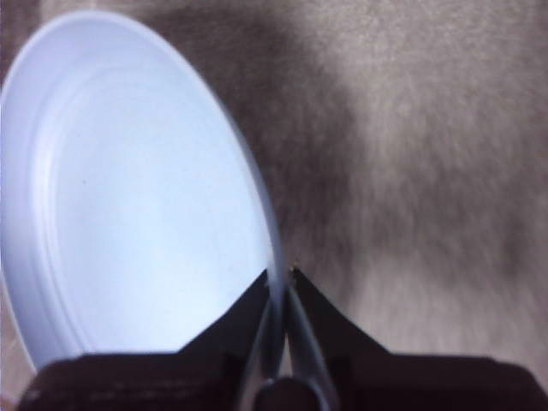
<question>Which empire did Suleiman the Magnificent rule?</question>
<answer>The Ottoman Empire</answer>
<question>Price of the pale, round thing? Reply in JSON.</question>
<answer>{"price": null, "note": "can't tell from the photo"}</answer>
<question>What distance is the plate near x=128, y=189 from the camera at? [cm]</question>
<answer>19</answer>
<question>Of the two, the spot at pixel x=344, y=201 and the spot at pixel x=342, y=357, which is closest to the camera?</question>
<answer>spot at pixel x=342, y=357</answer>
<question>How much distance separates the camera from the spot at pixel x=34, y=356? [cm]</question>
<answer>20</answer>
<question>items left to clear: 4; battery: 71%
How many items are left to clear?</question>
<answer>4 items</answer>
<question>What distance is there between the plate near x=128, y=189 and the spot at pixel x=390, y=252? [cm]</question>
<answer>12</answer>
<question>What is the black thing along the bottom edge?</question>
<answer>It's the robot's or hand-held tool's gripper.</answer>
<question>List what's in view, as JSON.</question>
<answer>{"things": ["pale plate", "dark gripper", "mottled grey-brown surface"]}</answer>
